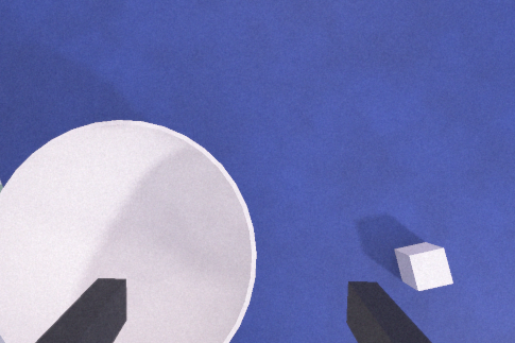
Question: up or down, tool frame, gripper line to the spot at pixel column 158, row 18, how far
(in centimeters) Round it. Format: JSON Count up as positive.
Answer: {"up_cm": 17}

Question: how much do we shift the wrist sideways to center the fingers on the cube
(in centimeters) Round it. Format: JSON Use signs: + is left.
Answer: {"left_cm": -15}

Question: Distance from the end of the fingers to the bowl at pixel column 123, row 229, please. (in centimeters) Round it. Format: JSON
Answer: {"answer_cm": 19}

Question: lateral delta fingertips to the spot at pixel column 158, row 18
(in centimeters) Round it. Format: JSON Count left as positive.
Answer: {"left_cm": 7}

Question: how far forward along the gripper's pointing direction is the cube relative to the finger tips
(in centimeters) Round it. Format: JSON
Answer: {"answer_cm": 12}

